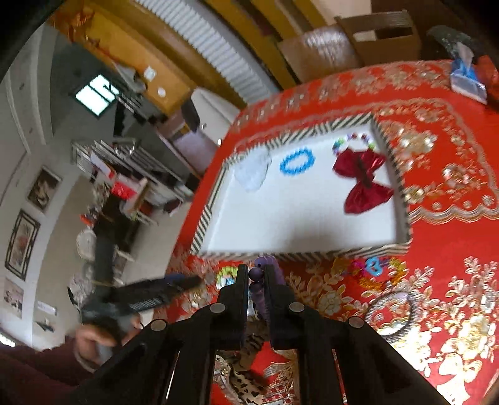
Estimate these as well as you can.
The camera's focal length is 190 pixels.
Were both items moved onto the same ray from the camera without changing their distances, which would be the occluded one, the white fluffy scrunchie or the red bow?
the white fluffy scrunchie
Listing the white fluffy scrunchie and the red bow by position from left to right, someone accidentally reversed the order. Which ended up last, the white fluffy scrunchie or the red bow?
the white fluffy scrunchie
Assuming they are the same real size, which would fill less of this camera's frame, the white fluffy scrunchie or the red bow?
the white fluffy scrunchie
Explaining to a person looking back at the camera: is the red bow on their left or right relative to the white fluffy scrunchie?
left
